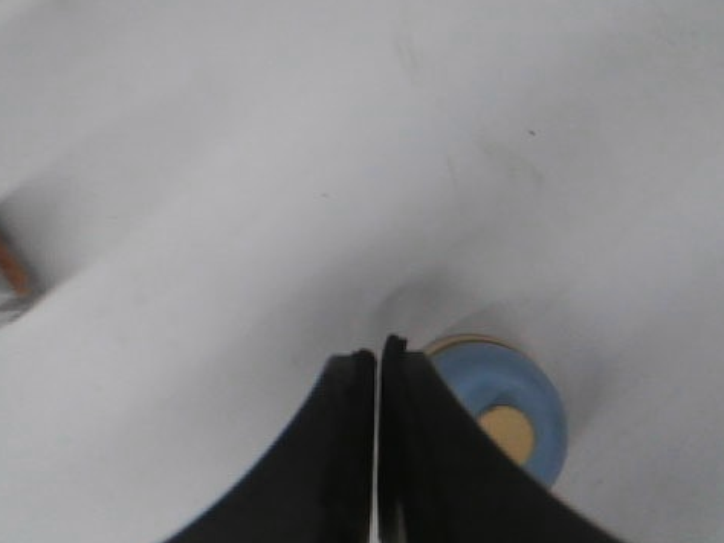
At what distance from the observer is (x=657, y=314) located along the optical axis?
0.929 feet

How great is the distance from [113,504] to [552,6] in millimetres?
244

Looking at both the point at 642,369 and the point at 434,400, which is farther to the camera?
the point at 642,369

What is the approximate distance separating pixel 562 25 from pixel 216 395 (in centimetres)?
19.2

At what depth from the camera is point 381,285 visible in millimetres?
275

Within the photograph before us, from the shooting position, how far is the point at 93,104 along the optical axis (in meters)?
0.272

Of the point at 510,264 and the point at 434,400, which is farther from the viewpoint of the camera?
the point at 510,264

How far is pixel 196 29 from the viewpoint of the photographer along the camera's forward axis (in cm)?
27.6

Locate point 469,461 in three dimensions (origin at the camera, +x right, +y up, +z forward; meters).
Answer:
(0.012, -0.021, 0.085)

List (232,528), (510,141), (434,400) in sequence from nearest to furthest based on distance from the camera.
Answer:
(232,528) < (434,400) < (510,141)

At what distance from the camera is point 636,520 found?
277 millimetres

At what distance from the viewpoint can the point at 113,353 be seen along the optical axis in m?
0.266

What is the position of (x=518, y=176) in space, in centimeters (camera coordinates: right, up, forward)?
(6.0, 3.6, 28.3)

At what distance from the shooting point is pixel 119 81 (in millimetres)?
273

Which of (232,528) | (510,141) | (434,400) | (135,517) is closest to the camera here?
(232,528)

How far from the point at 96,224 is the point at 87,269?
16 mm

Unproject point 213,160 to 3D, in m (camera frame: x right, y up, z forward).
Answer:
(-0.054, 0.041, 0.273)

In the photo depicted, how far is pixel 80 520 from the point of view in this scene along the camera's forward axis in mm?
261

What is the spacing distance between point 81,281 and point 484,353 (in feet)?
0.469

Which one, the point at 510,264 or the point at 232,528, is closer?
the point at 232,528

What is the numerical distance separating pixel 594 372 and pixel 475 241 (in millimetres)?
65

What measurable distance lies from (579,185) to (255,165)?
123 millimetres

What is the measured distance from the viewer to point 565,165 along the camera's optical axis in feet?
0.933
